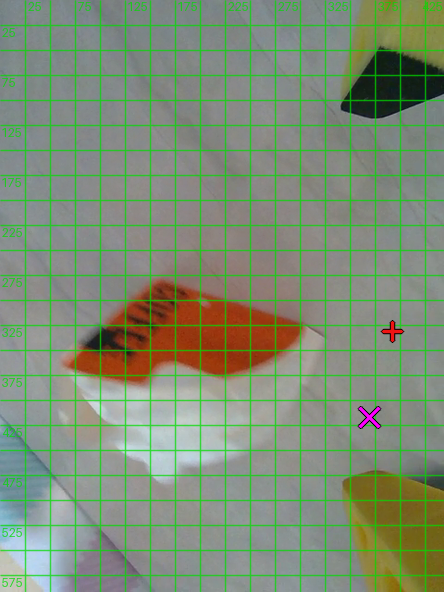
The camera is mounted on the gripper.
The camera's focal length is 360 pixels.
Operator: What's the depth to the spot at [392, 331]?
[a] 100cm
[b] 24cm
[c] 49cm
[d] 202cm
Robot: b
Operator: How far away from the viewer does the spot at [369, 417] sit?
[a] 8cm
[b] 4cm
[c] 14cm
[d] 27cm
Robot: d
